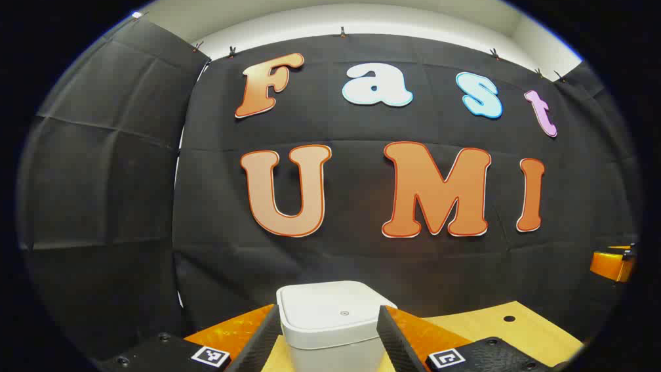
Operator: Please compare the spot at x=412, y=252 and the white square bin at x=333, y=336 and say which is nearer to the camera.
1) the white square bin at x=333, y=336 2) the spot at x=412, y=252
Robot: 1
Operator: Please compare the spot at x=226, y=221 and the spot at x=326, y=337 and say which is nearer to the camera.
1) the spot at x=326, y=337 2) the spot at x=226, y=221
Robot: 1
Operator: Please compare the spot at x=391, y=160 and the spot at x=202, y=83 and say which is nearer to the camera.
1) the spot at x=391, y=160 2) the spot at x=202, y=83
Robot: 1
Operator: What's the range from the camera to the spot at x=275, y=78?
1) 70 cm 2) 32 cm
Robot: 1
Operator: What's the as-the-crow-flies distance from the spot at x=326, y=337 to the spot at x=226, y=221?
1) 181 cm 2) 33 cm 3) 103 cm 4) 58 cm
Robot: 4
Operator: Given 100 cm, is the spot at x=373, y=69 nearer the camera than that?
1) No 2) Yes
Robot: 2
